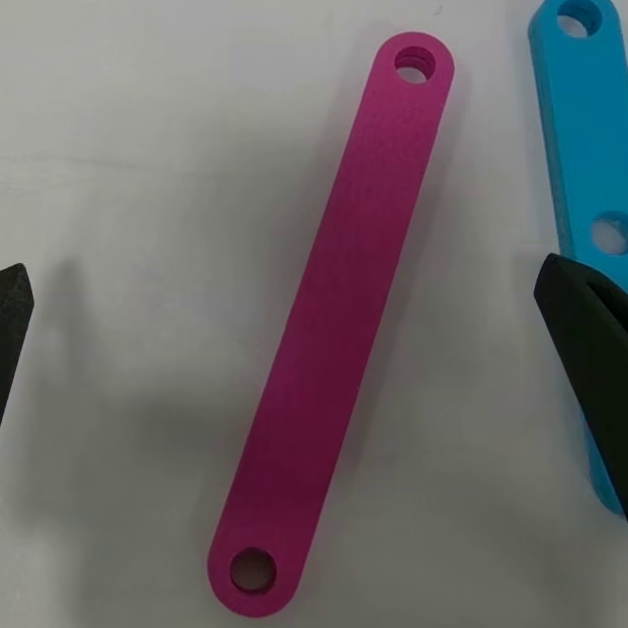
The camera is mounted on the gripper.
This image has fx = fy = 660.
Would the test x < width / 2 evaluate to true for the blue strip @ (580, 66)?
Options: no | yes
no
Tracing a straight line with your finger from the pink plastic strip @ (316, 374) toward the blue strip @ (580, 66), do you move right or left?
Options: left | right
right
